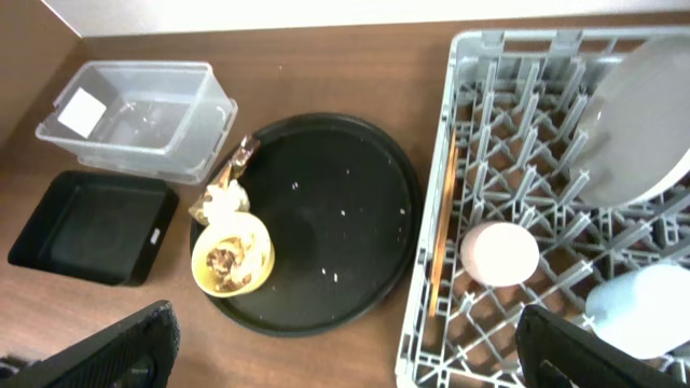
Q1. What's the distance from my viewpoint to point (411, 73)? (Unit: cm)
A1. 62.9 centimetres.

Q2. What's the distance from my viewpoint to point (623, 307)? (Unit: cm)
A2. 31.4 centimetres.

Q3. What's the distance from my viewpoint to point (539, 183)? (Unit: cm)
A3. 46.1 centimetres.

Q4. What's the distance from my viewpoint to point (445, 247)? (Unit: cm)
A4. 46.0 centimetres.

